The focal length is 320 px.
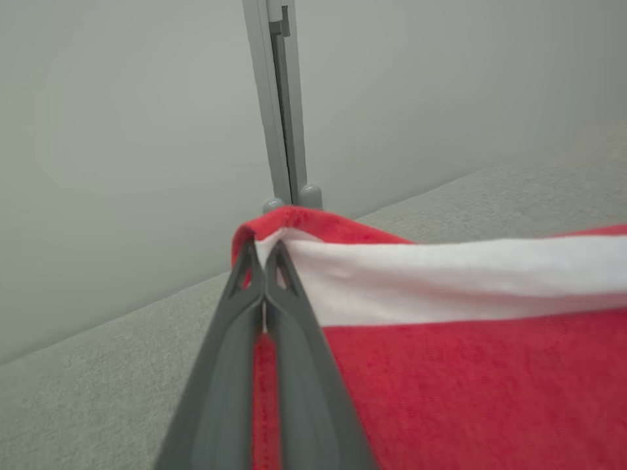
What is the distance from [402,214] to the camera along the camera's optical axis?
0.922ft

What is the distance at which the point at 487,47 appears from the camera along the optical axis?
55.2 centimetres

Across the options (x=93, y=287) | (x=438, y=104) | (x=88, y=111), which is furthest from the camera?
(x=438, y=104)

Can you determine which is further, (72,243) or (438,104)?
(438,104)

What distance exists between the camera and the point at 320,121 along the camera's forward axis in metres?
0.48

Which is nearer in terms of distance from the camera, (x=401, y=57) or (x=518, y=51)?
(x=401, y=57)

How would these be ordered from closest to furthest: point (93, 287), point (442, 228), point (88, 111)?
1. point (442, 228)
2. point (88, 111)
3. point (93, 287)

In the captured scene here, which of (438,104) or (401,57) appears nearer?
(401,57)

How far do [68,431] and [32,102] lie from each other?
1.097 ft

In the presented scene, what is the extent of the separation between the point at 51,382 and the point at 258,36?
0.40 metres

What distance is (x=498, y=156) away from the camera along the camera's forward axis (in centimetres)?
72.4

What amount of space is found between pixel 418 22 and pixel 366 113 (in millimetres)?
143

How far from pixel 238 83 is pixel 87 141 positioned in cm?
19.7

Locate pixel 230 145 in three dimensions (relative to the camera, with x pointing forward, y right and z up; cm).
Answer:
(42.8, -11.4, 12.4)

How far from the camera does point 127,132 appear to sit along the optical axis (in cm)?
35.6

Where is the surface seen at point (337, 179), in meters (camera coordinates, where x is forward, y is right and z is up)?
(0.561, 0.042, 0.097)

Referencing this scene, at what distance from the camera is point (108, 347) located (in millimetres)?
184

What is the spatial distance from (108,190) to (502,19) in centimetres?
66.0

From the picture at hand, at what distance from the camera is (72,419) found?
0.487ft

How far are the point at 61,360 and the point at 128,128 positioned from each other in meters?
0.28

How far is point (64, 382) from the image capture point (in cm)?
16.7

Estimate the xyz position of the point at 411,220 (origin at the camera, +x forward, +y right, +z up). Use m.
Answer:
(0.268, 0.078, 0.011)

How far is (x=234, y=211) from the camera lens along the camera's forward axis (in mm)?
483
